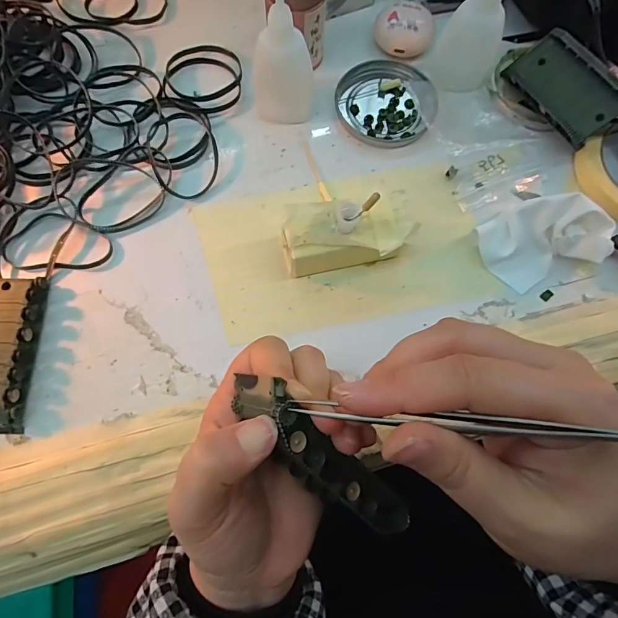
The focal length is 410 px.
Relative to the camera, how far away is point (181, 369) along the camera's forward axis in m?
0.268

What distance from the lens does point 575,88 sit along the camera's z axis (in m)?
0.303

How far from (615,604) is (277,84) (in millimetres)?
349

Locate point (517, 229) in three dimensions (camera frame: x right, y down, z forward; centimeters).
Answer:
(14.4, -5.5, 28.5)

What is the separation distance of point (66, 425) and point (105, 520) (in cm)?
6.3

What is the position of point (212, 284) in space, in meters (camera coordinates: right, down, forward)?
(-0.067, -0.017, 0.286)

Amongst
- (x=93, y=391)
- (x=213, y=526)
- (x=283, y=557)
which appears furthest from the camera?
(x=93, y=391)

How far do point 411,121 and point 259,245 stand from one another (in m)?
0.161

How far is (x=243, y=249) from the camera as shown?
11.57 inches

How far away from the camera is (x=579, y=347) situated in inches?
10.78

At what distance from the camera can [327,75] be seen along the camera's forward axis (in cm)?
34.0

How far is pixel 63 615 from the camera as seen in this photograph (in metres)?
0.365

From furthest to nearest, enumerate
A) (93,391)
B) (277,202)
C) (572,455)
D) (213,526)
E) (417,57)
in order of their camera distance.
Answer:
(417,57) > (277,202) > (93,391) > (213,526) > (572,455)

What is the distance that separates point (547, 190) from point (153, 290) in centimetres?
30.1

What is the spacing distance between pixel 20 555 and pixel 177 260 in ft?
0.635

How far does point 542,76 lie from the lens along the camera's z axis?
31.6cm

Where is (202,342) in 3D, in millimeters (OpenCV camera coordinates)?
(-70, 22, 273)

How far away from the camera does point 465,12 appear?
0.292 metres

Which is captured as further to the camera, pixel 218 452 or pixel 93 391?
pixel 93 391

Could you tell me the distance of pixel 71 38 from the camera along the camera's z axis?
0.334 meters

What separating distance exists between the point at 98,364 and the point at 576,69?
15.61 inches

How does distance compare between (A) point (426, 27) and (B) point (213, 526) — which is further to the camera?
(A) point (426, 27)

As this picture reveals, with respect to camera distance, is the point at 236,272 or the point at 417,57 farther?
the point at 417,57
